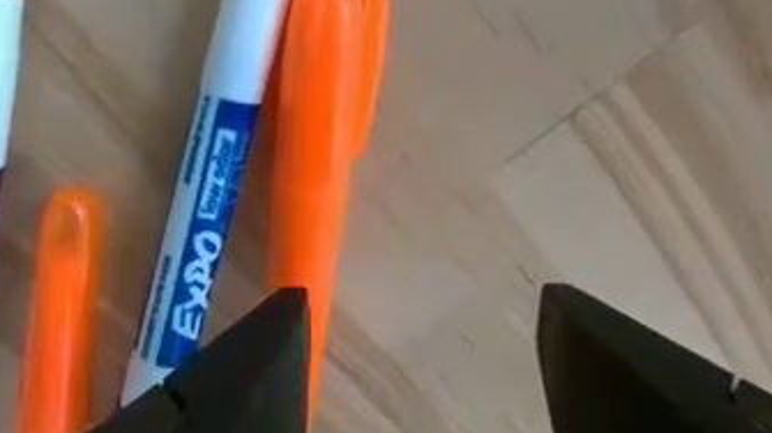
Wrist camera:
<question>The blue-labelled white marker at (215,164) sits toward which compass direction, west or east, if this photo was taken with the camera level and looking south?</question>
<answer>east</answer>
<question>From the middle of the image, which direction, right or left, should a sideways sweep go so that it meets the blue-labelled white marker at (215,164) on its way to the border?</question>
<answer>left</answer>
